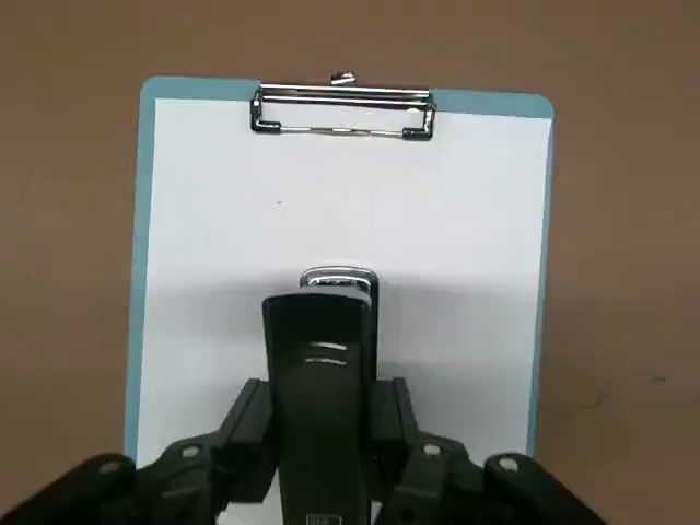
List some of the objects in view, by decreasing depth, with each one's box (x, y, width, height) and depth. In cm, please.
1. blue clipboard: [124, 77, 429, 380], 22.6 cm
2. white paper sheet: [138, 100, 413, 365], 22.4 cm

